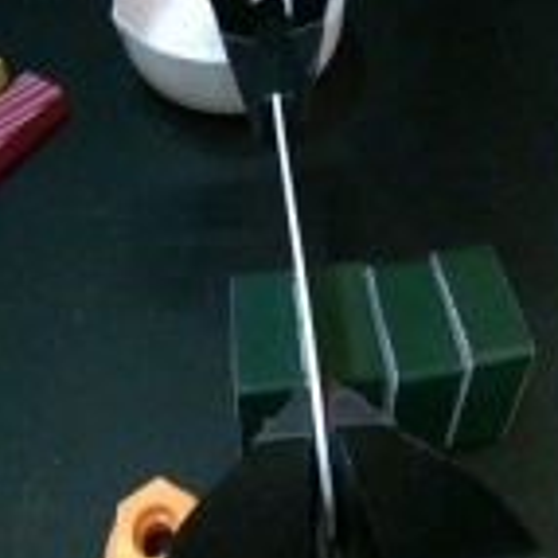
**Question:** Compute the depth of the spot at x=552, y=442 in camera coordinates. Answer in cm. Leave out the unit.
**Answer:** 21.1

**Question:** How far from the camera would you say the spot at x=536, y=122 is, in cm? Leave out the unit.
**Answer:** 31.1

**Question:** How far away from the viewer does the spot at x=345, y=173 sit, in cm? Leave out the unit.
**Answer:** 29.2

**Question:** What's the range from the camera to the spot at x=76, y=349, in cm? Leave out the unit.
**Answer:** 23.8

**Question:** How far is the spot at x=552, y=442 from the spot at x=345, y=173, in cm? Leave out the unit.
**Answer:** 13.2

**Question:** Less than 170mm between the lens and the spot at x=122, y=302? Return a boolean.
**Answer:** False

